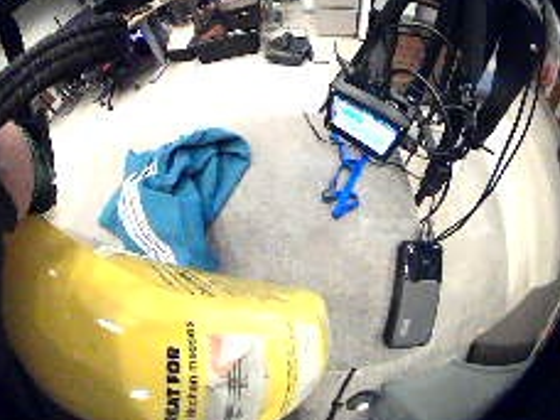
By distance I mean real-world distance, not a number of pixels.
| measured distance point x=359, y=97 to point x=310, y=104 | 85.8 cm |
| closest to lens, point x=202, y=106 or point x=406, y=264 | point x=406, y=264 |
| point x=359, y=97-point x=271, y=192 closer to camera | point x=359, y=97 |
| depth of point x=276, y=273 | 25.9 cm |
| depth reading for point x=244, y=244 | 27.4 cm |
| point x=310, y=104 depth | 94.0 cm |
